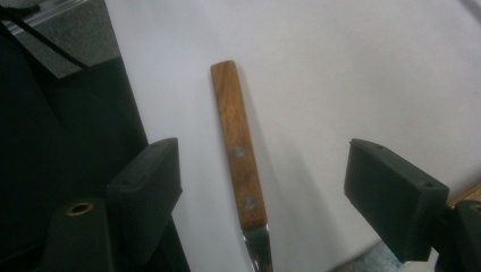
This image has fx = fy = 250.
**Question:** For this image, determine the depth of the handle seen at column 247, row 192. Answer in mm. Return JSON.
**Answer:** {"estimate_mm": 120}

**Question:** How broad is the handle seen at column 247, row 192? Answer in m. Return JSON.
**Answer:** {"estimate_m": 0.014}

